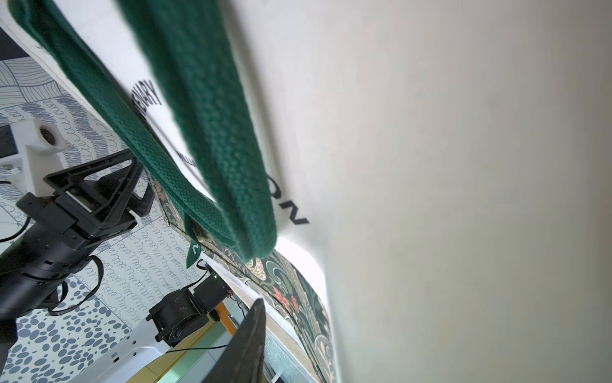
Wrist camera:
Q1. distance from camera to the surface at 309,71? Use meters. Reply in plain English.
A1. Approximately 0.047 m.

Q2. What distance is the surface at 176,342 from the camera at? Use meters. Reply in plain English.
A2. 0.430 m from the camera.

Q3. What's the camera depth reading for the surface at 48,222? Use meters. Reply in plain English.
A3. 0.206 m.

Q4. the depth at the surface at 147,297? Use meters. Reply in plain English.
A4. Somewhere near 0.694 m.

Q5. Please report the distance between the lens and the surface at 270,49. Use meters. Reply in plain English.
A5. Somewhere near 0.048 m.

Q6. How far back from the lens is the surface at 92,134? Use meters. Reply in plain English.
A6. That's 0.526 m.

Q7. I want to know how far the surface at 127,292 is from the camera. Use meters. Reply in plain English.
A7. Roughly 0.652 m from the viewpoint.

